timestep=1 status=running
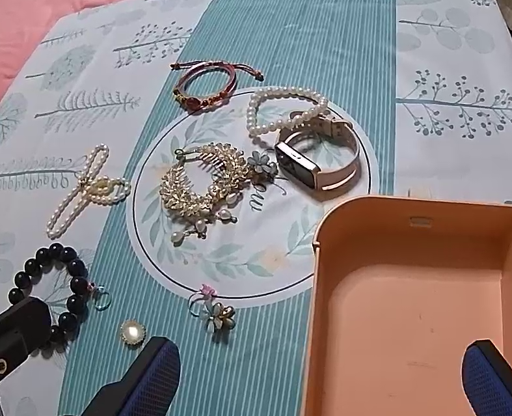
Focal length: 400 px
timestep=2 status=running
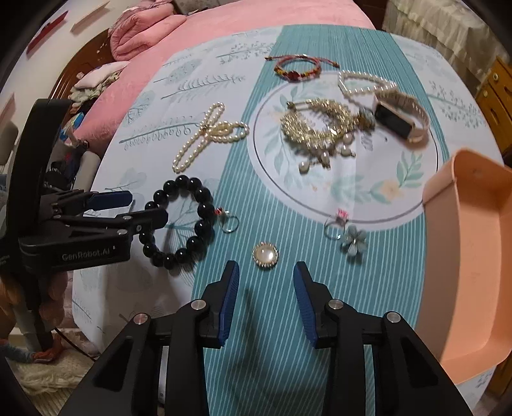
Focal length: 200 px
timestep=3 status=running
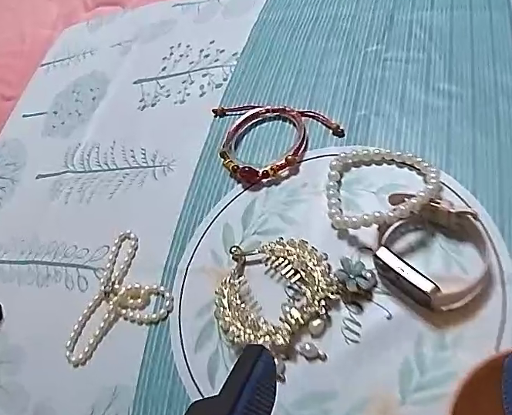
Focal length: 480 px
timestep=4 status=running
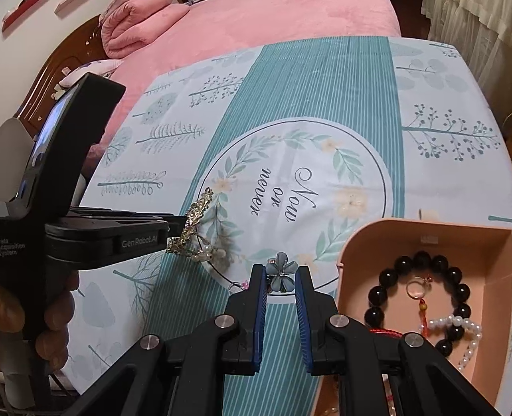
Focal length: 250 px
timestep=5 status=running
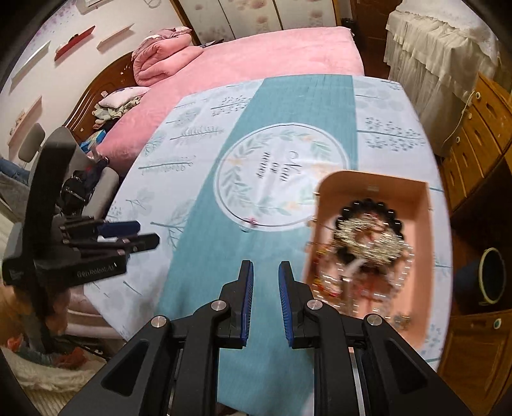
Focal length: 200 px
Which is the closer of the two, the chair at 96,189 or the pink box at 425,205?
The pink box.
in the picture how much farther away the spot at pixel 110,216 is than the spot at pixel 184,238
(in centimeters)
Around 9.3 cm.
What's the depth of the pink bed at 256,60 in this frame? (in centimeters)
Around 83.3 cm.
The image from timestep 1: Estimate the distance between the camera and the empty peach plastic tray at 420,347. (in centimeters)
Around 22.5 cm.
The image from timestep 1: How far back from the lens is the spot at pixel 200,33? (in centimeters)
Around 43.4 cm.
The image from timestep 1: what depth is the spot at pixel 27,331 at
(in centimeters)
Around 12.9 cm.
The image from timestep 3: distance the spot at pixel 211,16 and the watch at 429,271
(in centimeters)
Around 34.0 cm.
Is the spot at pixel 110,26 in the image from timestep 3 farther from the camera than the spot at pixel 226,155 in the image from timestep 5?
Yep.
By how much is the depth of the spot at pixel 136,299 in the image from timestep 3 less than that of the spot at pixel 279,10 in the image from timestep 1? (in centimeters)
12.3 cm.
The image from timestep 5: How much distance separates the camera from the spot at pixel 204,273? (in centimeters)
Around 24.0 cm.
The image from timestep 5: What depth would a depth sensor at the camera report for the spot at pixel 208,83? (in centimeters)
Around 82.6 cm.
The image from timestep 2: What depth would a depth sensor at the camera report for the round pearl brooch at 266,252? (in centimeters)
Around 14.6 cm.
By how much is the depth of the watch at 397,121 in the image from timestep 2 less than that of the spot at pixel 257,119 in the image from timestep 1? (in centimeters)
21.1 cm.
